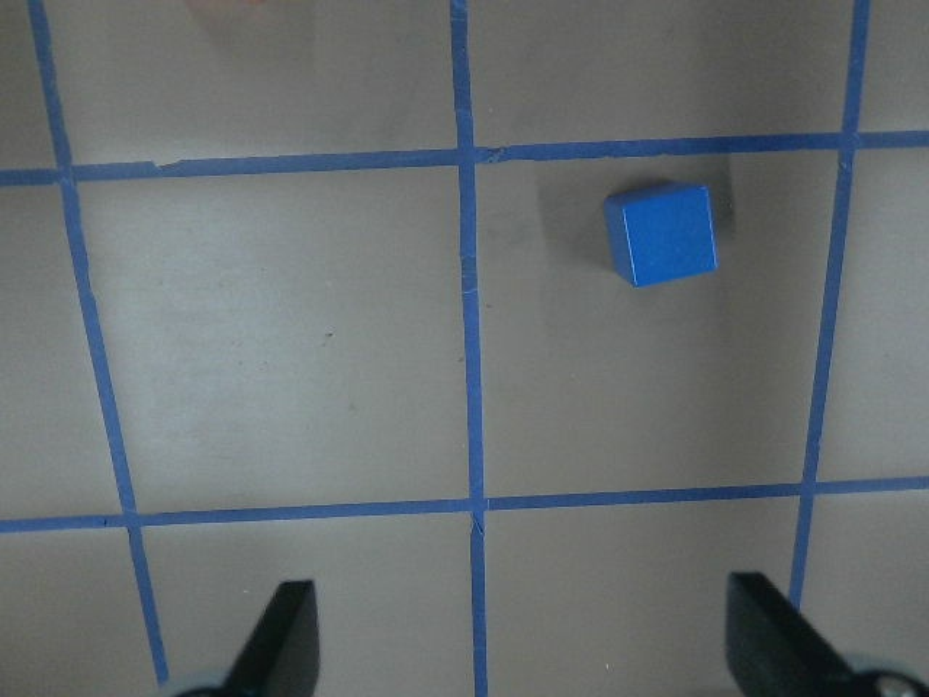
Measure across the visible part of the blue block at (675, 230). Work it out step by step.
Real size ≈ 6.1 cm
Endpoints: (610, 244), (712, 223)
Apparent size = √((712 - 610)² + (244 - 223)²) = 104 px
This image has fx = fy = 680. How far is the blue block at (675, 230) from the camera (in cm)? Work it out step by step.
Depth = focal length × real size / apparent size = 680 × 6.1 / 104 = 39.9 cm
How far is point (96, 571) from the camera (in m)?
0.49
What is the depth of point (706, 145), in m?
0.41
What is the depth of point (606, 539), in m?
0.49
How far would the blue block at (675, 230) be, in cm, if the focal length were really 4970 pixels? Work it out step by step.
Depth = focal length × real size / apparent size = 4970 × 6.1 / 104 = 291.5 cm
